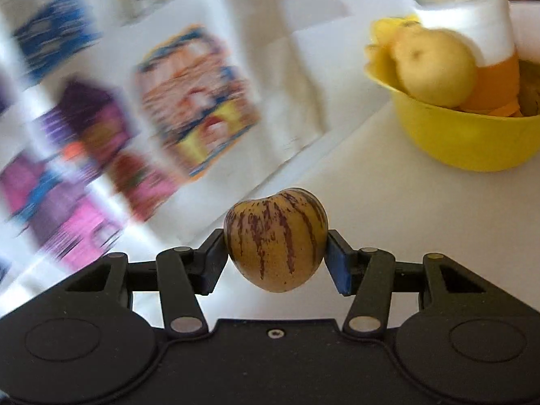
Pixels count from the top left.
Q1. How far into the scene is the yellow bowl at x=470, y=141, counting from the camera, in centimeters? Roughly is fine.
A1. About 19 cm.

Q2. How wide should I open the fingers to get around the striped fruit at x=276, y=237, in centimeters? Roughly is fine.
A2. About 4 cm.

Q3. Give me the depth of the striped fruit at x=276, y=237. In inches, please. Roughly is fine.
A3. About 4 in.

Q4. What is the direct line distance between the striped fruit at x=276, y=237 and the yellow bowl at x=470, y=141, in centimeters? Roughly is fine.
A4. About 17 cm.

